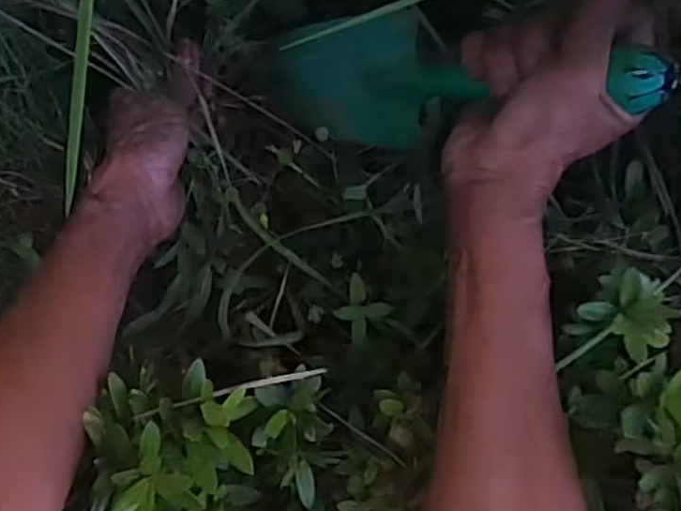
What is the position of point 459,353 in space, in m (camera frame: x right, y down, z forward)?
(0.049, 0.042, 0.312)

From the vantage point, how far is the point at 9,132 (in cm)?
37.2

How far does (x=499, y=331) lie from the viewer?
0.31 metres

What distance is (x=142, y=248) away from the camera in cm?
34.9

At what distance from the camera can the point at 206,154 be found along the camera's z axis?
1.296 ft

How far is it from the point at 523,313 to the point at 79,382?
18.5 centimetres

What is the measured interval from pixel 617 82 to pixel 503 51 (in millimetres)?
51

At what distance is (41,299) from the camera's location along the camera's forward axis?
0.28 meters

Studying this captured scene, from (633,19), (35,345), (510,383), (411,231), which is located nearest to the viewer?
(35,345)

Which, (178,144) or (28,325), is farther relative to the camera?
(178,144)

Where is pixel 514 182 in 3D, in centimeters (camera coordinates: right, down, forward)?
(7.3, -3.1, 32.1)

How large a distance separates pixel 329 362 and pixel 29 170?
0.20 meters

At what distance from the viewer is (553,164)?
12.73 inches

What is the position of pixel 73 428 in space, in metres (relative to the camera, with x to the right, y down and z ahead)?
(-0.102, 0.066, 0.262)

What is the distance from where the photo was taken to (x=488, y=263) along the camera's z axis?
1.046 ft

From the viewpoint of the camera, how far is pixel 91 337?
0.964 ft

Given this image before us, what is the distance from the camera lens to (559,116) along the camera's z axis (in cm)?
31.5

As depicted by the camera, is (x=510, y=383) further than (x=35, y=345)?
Yes

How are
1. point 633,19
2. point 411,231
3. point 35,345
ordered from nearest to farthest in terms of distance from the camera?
point 35,345 < point 633,19 < point 411,231

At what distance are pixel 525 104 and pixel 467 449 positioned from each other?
0.14 meters

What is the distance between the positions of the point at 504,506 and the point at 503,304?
0.08 m

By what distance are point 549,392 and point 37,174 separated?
0.940ft

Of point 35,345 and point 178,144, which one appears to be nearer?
point 35,345
